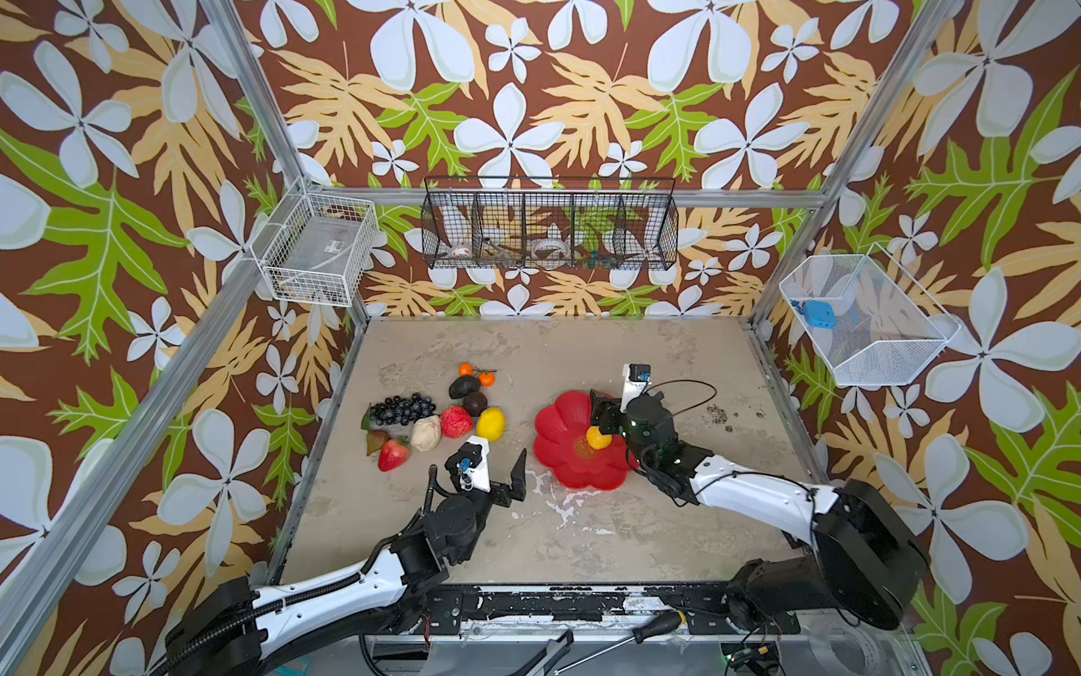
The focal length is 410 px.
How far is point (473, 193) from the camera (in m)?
0.917
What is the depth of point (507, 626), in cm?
74.6
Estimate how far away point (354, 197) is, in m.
0.911
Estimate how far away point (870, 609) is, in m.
0.440
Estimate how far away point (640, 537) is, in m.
0.843
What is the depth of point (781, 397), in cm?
110.9
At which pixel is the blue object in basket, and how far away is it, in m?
(817, 314), 0.874 m
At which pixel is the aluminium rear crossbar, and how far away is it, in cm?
(343, 195), 92.8 cm
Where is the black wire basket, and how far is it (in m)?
(633, 221), 0.981 m
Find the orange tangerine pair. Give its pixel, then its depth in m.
(487, 377), 1.058 m
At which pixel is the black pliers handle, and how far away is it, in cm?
(561, 645), 72.0 cm
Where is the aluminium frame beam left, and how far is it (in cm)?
(204, 345), 62.4 cm
